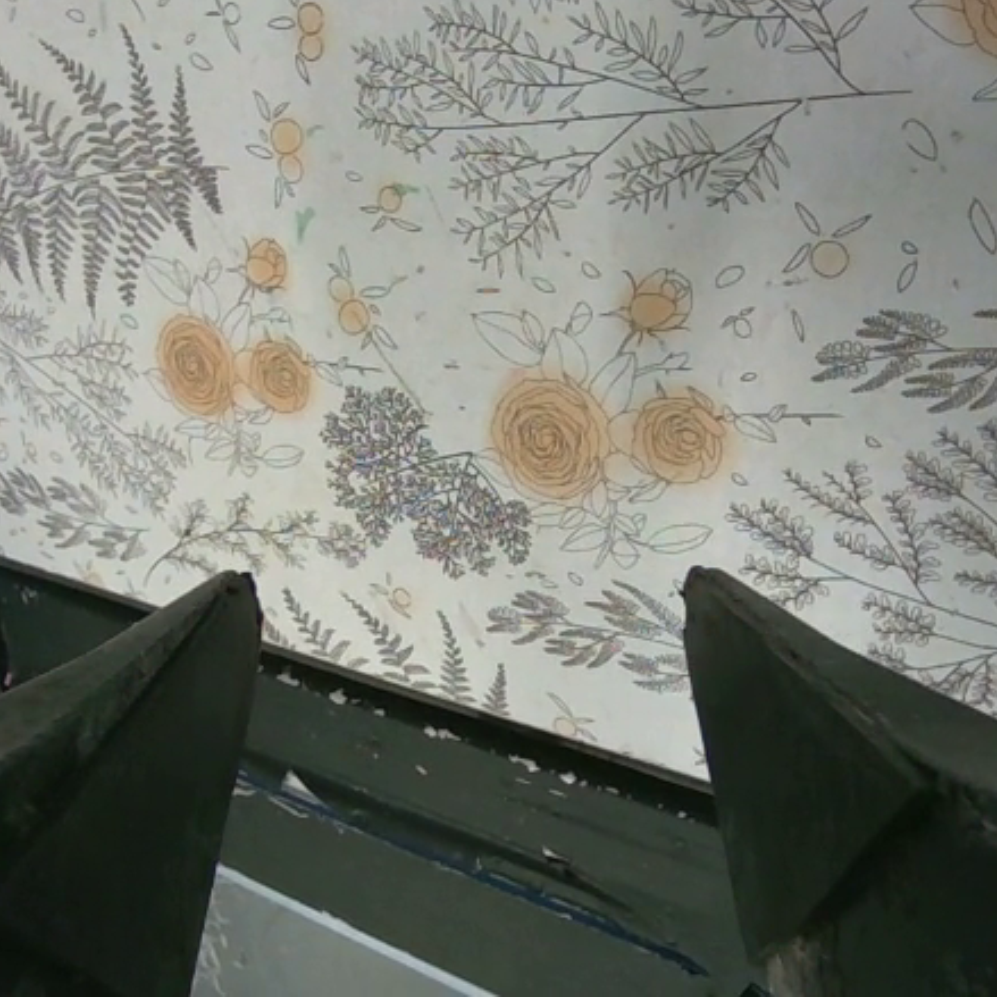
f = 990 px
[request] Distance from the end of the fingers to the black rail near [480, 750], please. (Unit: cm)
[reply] 22.7 cm
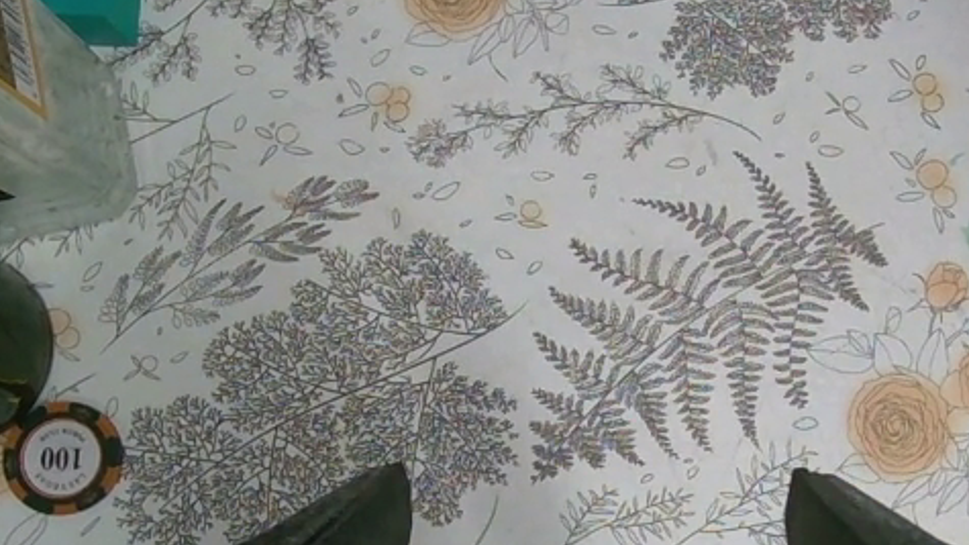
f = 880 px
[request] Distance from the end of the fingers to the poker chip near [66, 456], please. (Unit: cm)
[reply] 24.4 cm
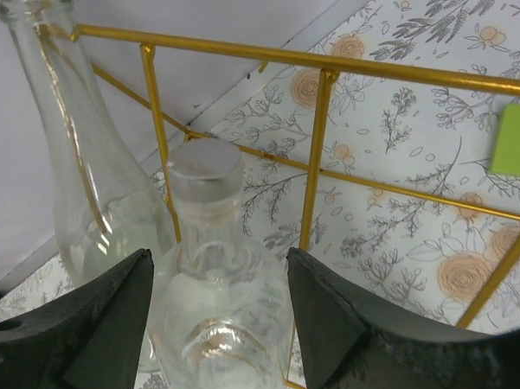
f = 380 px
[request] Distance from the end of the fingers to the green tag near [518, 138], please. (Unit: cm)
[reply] 25.8 cm
